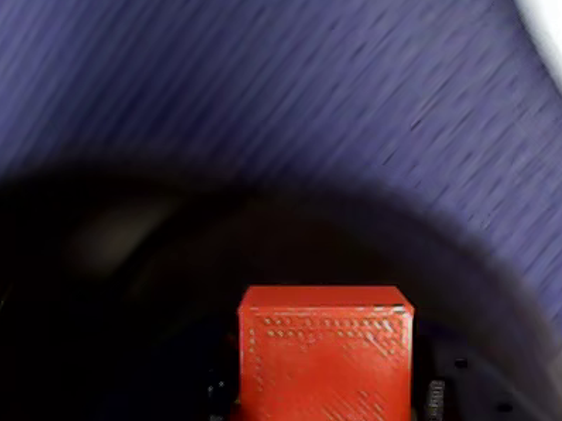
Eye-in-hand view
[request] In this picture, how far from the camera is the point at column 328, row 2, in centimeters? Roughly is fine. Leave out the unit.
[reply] 19
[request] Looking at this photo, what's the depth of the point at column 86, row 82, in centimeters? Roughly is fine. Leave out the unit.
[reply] 19
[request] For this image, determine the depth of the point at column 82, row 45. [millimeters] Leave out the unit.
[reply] 189
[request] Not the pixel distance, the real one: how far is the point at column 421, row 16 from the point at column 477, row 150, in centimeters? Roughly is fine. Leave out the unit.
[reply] 4
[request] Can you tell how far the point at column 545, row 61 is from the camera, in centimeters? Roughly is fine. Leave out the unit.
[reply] 18
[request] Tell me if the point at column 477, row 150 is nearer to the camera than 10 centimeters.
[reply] No.
